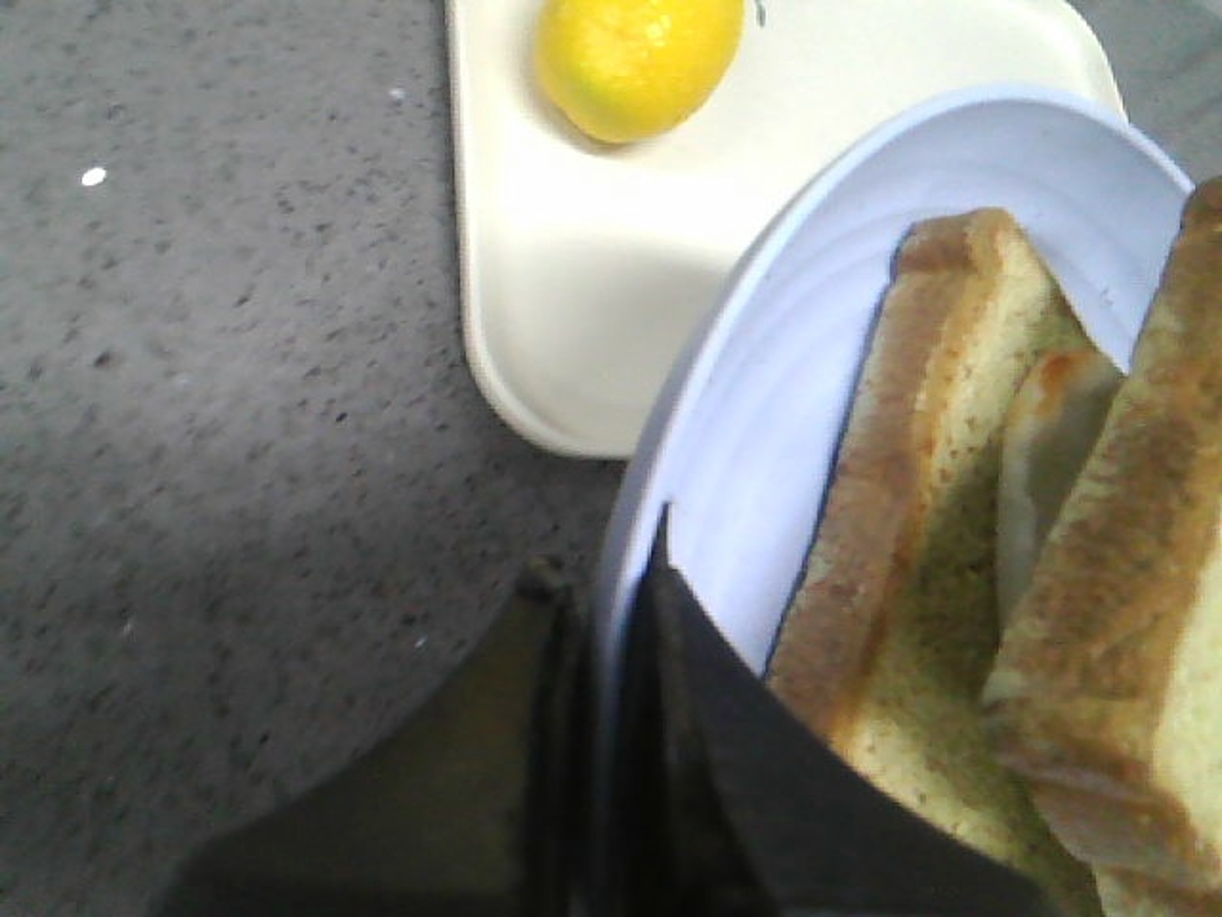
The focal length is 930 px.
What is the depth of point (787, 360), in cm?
17.0
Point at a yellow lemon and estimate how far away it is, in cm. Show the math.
Location: (634, 60)
Opposite edges: (535, 72), (726, 72)
Apparent span = 726 - 535 = 191 px
Actual span ≈ 6.0 cm
Distance from the camera = focal length * actual span / apparent span = 930 * 6.0 / 191 = 29.2 cm
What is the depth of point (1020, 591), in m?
0.163
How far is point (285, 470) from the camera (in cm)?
22.0
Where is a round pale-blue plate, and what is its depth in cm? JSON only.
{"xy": [766, 383], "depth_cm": 16.6}
